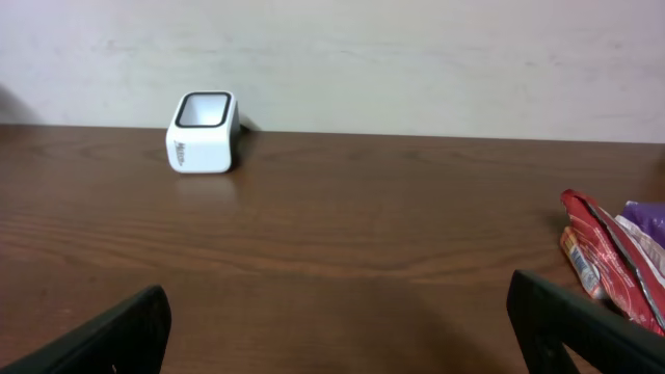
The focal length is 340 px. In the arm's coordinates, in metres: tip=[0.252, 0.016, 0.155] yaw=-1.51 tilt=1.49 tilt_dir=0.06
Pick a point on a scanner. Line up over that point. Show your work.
Scanner: pixel (203, 132)
Spot straight below the gripper: below the picture
Error right in the picture ≈ -0.175 m
Error up in the picture ≈ 0.365 m
Picture right, in the arm's axes = (cos(yaw), sin(yaw)) = (cos(-1.51), sin(-1.51)) = (0.061, -0.998)
Picture up, in the arm's axes = (-sin(yaw), cos(yaw)) = (0.998, 0.061)
Move = error right · picture right + error up · picture up = -0.175 · (0.061, -0.998) + 0.365 · (0.998, 0.061) = (0.354, 0.197) m
New position = tip + move = (0.252, 0.016) + (0.354, 0.197) = (0.606, 0.213) m
Length of the move = √(0.354² + 0.197²) = 0.405 m
Lined up before moving (within 0.02 m)? 0.405 ≥ 0.02, so no
